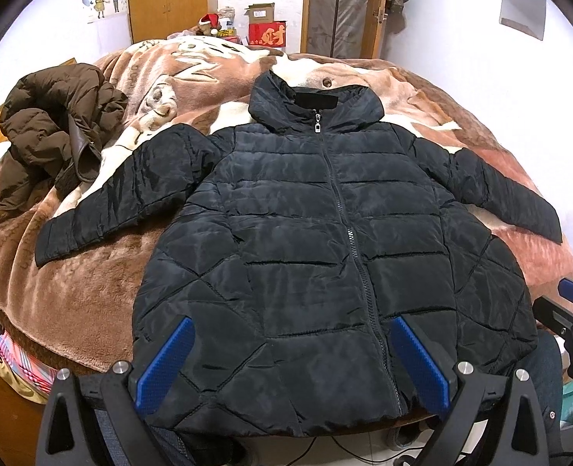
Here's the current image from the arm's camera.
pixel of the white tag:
Not in this picture
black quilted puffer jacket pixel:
(315, 251)
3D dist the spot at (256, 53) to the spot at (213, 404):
42.1 inches
